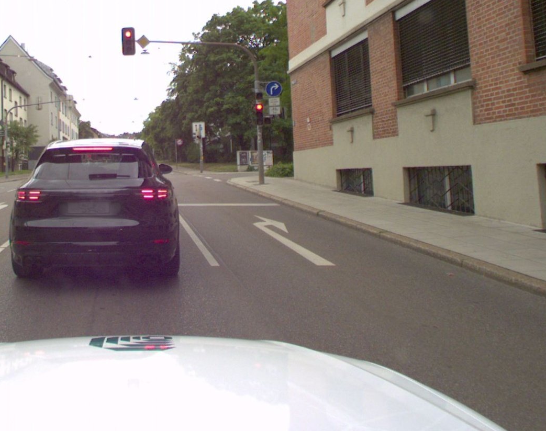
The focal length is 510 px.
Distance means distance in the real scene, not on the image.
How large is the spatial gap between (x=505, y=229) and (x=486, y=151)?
67.7 inches

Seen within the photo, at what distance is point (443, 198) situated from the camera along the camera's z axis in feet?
40.0

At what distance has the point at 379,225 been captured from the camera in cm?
1009

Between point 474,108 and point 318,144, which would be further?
point 318,144

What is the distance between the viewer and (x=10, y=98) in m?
51.4

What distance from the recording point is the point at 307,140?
19309mm

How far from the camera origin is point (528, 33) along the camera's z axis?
9.41 meters

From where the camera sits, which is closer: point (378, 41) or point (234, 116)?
point (378, 41)

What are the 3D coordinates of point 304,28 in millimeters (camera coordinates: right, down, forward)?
(1055, -6634, 18630)

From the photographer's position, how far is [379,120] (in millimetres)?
14177

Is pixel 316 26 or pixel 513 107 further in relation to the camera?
pixel 316 26

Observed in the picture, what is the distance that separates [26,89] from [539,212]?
64787mm

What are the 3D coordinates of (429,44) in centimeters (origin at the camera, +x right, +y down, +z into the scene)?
(323, -371, 1206)

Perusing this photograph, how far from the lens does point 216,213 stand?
1218cm

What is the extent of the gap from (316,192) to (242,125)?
88.6 feet

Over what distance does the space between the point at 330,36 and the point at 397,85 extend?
429cm

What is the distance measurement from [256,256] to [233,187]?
42.0ft

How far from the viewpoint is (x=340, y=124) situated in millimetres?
16427

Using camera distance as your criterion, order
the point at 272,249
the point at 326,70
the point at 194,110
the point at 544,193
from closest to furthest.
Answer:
the point at 272,249, the point at 544,193, the point at 326,70, the point at 194,110

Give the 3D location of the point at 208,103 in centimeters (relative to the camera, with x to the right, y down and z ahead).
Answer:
(-535, -909, 4164)

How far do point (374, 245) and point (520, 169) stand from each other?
2.86 m

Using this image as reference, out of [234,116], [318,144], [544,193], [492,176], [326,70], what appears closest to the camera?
[544,193]

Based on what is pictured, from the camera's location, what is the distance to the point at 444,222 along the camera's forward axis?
10.2 metres
